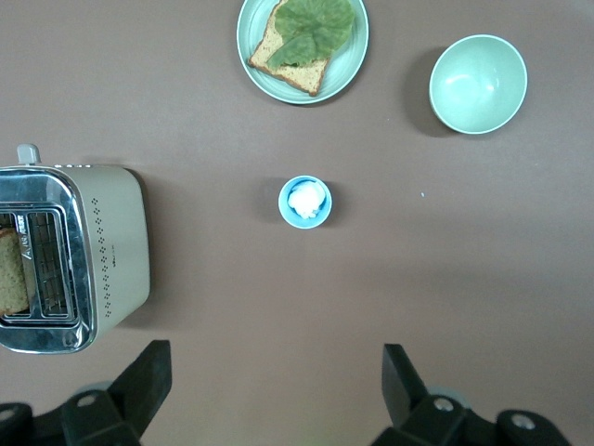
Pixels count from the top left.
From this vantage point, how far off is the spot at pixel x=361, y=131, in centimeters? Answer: Close to 57.5 cm.
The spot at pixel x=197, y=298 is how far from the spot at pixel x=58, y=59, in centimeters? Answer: approx 46.0 cm
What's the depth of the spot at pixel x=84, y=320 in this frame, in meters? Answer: Roughly 0.490 m.
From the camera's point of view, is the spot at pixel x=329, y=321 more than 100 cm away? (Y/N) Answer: N
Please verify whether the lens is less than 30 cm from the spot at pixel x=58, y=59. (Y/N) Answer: N
